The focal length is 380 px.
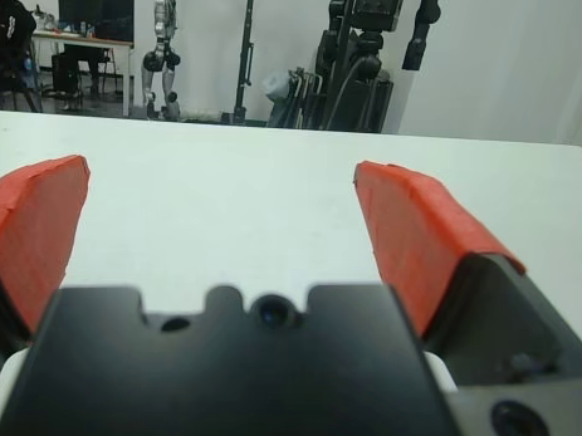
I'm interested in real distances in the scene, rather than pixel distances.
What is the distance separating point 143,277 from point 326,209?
0.208 m

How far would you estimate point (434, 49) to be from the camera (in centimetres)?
230.1

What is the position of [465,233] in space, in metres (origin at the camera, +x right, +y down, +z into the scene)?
(0.038, 0.003, 0.091)

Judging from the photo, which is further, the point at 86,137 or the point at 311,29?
the point at 311,29

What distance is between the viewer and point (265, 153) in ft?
1.783

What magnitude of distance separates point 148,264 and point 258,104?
3.212m

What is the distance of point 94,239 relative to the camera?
0.835 ft

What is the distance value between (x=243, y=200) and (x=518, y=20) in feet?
8.773

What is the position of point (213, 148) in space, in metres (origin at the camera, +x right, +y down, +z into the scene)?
(-0.110, -0.099, 0.526)

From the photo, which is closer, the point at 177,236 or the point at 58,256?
the point at 58,256

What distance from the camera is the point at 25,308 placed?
0.253 ft

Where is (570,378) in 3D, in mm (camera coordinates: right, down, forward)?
(40, 23, 63)

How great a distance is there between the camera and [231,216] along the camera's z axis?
33.1 cm

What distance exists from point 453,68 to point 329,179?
2266mm

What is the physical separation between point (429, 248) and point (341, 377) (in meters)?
0.055

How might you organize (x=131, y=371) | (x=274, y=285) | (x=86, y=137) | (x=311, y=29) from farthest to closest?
(x=311, y=29) > (x=86, y=137) > (x=274, y=285) > (x=131, y=371)

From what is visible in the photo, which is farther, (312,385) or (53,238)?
(53,238)

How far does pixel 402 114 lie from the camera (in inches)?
93.63

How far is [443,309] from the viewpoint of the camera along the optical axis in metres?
0.090

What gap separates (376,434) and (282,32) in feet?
11.392

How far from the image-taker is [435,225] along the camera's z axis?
95mm

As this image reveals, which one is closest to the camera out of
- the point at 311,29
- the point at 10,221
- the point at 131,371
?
the point at 131,371

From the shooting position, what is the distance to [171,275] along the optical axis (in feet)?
0.762
